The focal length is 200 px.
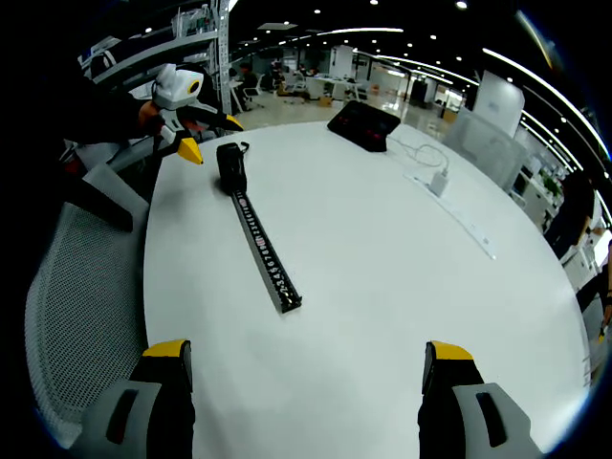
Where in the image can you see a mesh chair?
[76,315]

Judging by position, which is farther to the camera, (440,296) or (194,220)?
(194,220)

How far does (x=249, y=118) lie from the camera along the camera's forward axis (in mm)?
2739

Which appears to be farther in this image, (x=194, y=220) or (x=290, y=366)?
(x=194, y=220)

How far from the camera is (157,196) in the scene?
1.152ft

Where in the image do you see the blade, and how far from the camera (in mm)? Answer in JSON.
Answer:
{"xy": [263, 251], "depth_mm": 260}

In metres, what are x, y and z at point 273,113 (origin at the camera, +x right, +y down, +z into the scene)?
(-0.600, -2.199, 2.901)

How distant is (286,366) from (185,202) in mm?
336

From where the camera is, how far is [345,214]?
319 millimetres

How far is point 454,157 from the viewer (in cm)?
58.6

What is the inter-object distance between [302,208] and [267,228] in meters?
0.067

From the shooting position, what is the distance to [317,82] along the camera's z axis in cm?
333.1

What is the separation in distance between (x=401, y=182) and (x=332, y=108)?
12.373 feet

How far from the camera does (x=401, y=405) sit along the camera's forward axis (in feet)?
0.482

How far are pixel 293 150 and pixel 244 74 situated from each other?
4.662m

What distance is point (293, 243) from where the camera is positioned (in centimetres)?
27.7

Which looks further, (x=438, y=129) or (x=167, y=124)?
(x=438, y=129)

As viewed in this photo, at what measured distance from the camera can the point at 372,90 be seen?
13.074 feet

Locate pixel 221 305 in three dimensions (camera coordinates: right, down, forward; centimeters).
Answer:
(-10.2, 7.4, 21.5)
